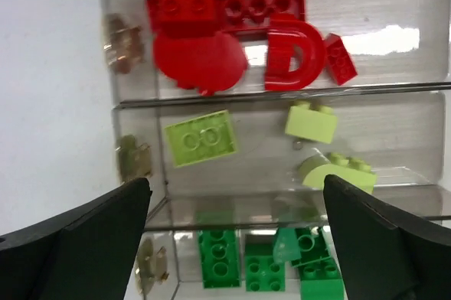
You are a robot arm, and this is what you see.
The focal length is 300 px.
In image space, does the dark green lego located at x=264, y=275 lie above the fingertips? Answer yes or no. No.
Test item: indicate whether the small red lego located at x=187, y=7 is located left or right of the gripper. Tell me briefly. Going by the photo, left.
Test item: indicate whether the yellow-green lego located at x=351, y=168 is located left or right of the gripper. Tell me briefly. Going by the photo, right.
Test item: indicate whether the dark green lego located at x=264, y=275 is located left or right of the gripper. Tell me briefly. Going by the photo, right.
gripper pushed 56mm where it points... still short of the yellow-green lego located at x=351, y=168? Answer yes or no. No
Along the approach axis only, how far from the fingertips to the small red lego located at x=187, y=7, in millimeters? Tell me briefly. Approx. 92mm.
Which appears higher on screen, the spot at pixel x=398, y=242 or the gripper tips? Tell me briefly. The gripper tips are higher in the picture.
